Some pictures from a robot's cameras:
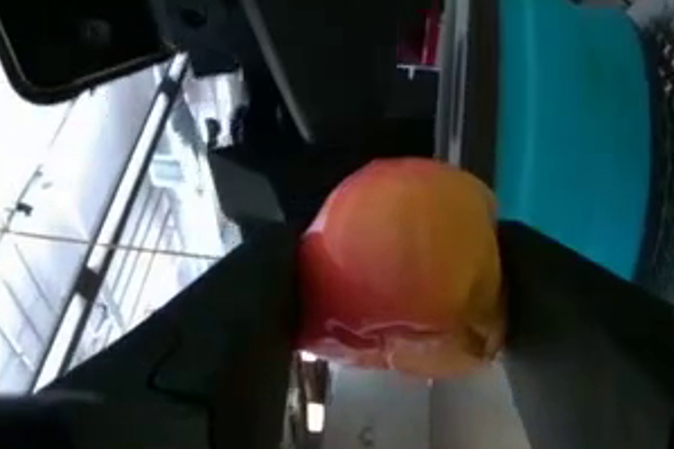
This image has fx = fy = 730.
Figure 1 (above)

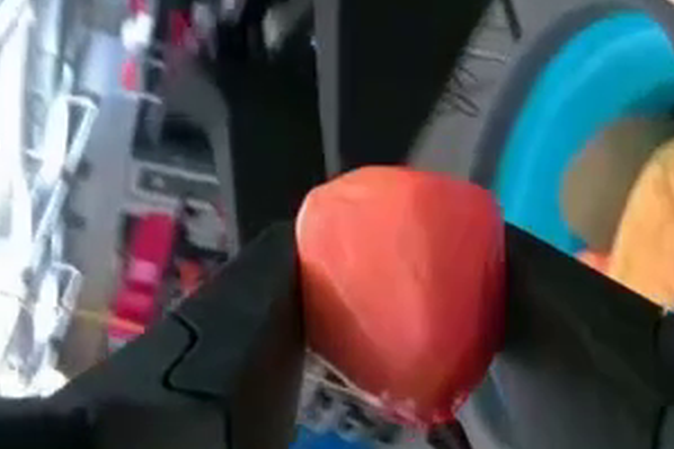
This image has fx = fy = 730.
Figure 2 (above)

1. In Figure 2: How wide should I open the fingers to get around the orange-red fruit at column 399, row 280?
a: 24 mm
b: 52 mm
a
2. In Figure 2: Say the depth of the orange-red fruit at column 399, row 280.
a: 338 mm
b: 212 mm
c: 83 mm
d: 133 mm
c
